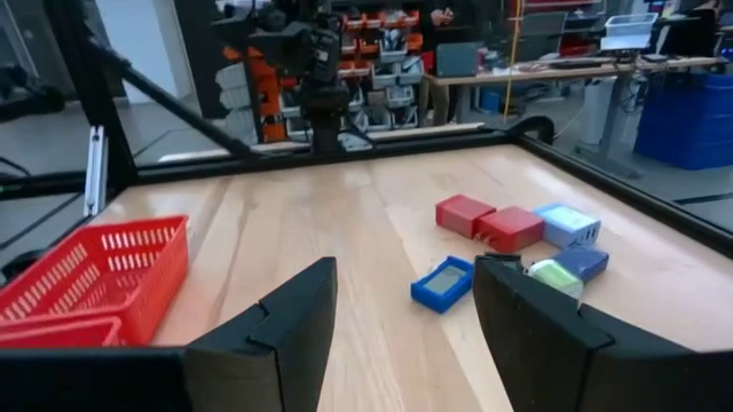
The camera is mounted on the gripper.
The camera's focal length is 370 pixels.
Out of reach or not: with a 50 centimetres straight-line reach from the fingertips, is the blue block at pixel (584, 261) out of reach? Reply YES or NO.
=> NO
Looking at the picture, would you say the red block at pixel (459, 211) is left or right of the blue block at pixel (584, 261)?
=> left
